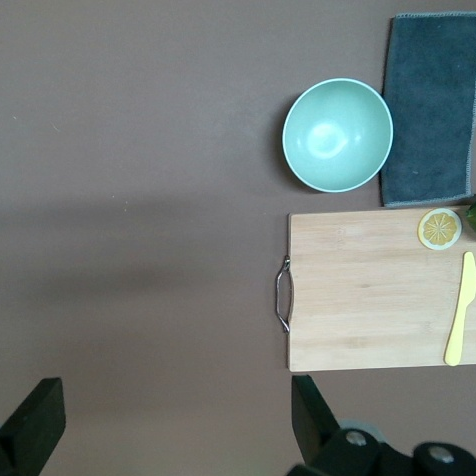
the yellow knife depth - 21 in
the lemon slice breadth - 2 in
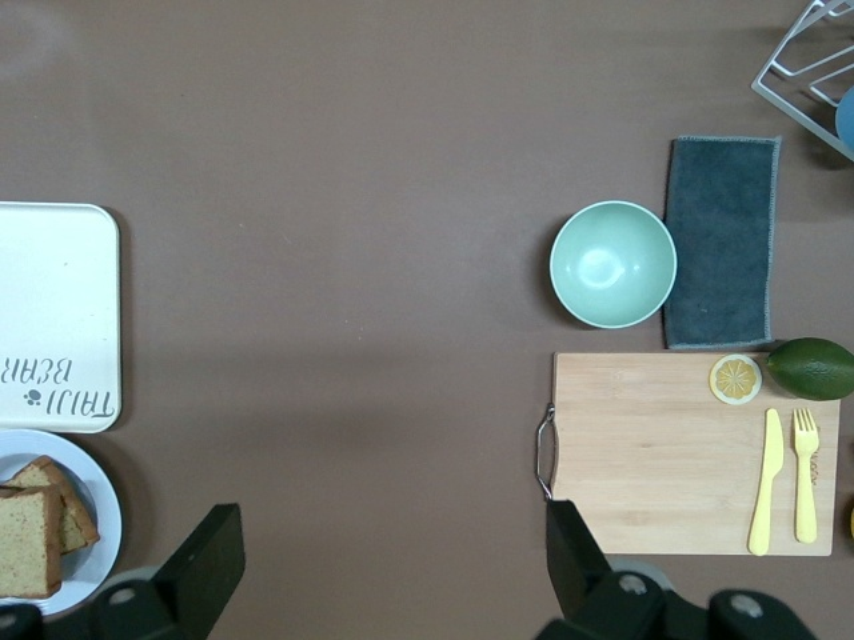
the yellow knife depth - 23 in
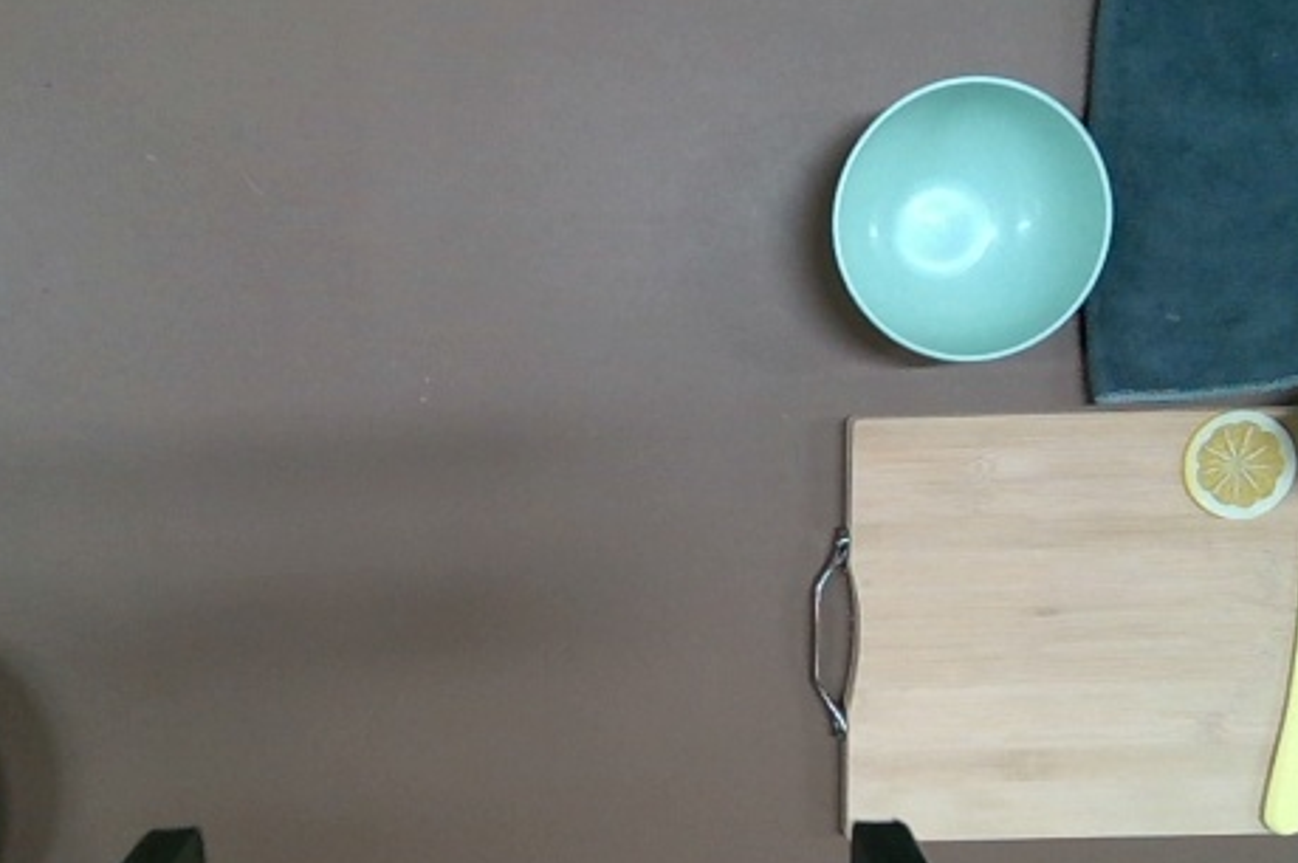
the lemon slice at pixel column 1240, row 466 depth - 22 in
